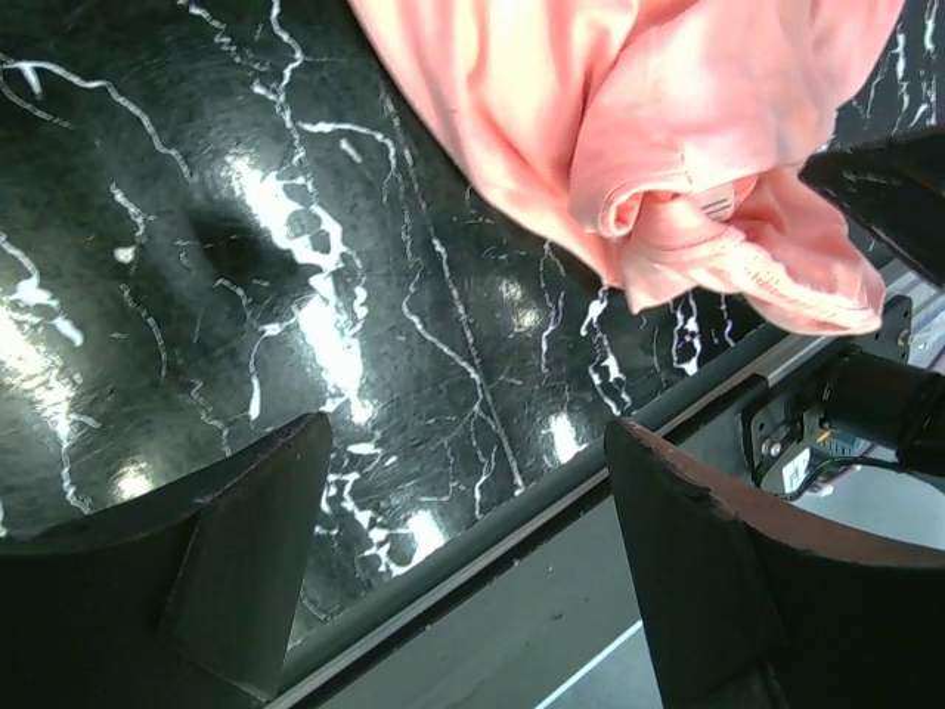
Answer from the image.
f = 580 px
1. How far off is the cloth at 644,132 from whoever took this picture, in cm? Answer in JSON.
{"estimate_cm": 21.8}
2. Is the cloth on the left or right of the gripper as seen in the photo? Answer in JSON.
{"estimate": "right"}
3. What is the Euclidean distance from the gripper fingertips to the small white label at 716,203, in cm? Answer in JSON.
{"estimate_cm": 16.9}
